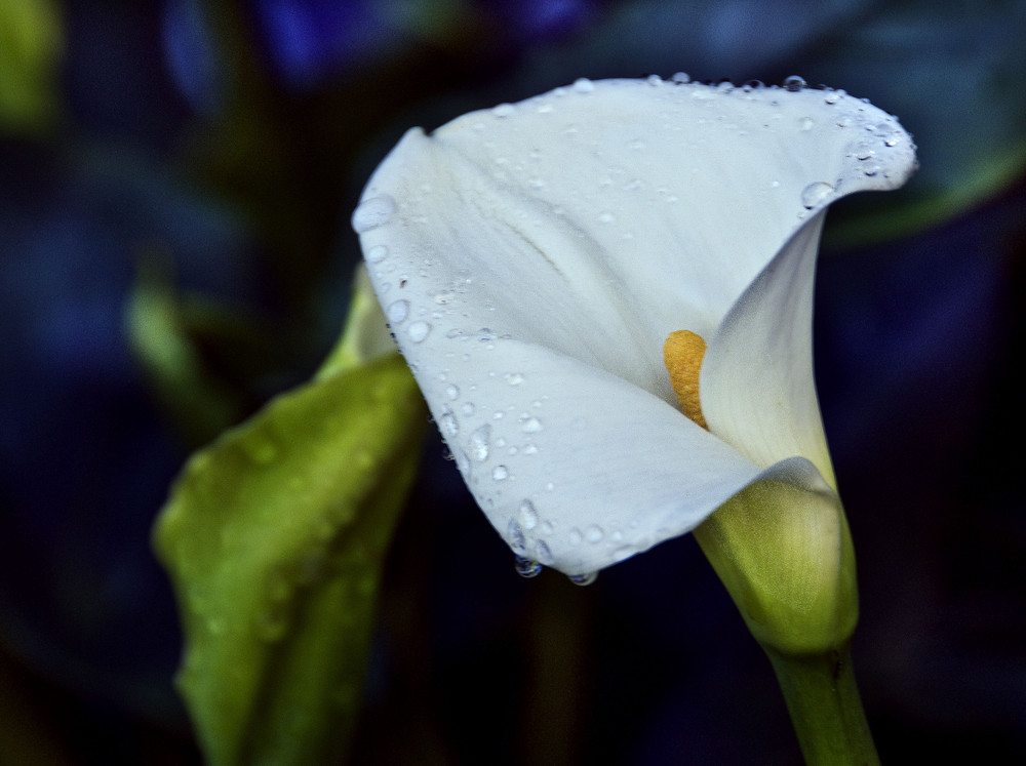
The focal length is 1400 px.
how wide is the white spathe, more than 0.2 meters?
no
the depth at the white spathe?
0.225 meters
